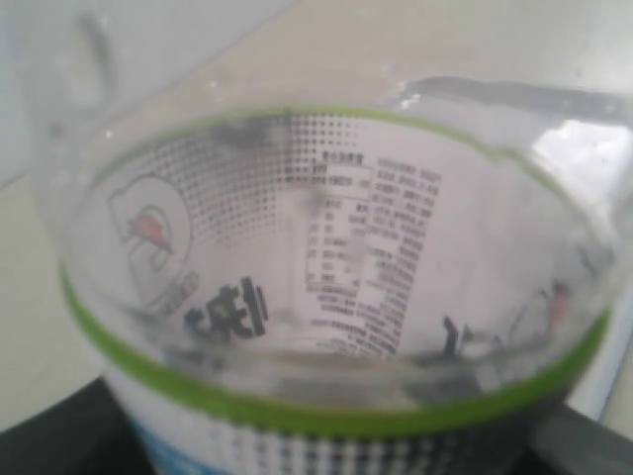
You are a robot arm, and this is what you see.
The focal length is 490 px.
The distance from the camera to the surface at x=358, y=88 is 43.3 cm.
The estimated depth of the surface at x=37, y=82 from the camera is 39.9 cm.
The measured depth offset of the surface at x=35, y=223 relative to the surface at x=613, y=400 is 17.7 cm.
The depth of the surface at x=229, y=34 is 53.5 cm.
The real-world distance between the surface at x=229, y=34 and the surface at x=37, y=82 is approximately 21.0 cm.
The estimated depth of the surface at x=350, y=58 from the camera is 48.6 cm.
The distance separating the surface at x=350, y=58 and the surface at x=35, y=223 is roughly 31.6 cm.
